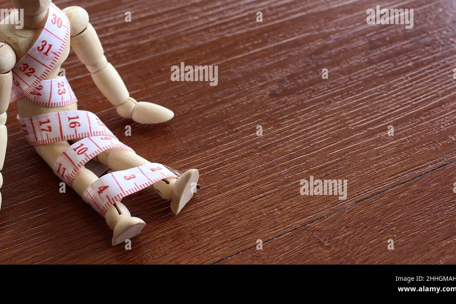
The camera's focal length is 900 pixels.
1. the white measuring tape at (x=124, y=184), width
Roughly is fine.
0.02 meters.
